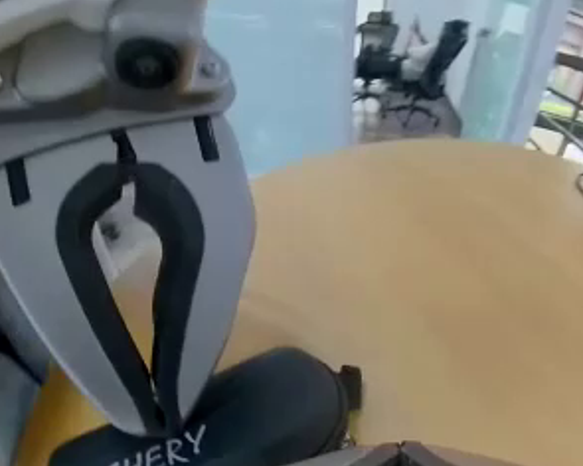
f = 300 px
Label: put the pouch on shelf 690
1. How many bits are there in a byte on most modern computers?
Eight bits
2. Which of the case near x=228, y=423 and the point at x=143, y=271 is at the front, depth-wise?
The case near x=228, y=423
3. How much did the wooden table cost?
I can't tell its price from the photo.
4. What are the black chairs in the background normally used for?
Sitting on, usually at a desk
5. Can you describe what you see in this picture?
A grey and black gripper is over a dark pouch with white lettering on a light wooden table, with office chairs in a room behind.
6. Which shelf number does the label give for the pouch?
Shelf 690
